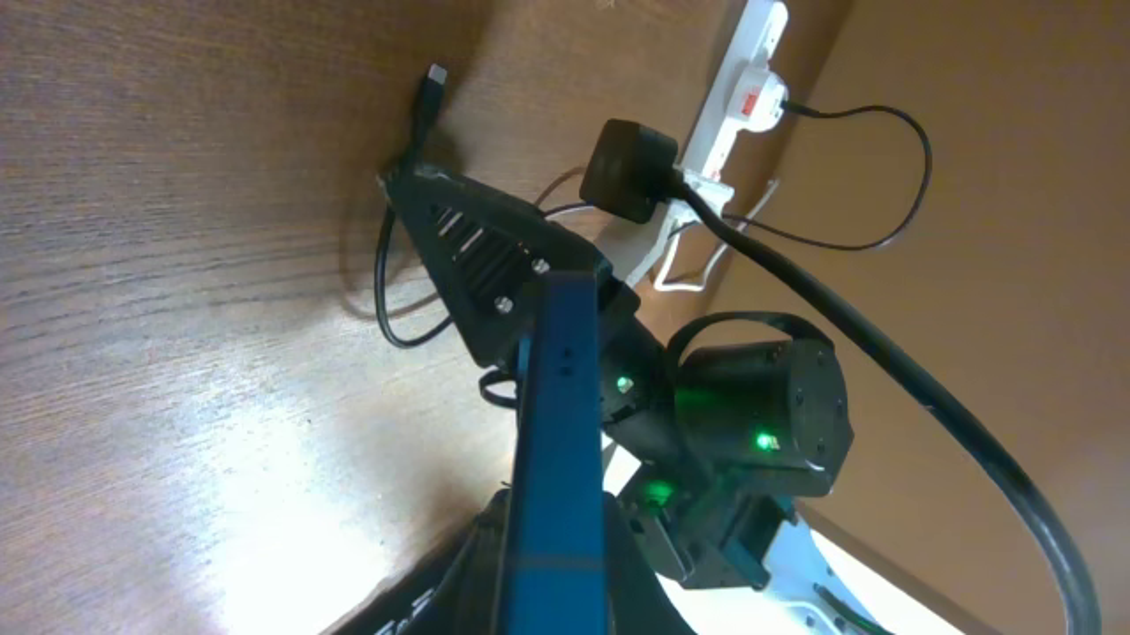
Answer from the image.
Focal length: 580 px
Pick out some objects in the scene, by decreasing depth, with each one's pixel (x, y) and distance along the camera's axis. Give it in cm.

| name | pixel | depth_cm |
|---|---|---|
| white power plug | [754, 103] | 49.4 |
| black power plug | [629, 171] | 25.7 |

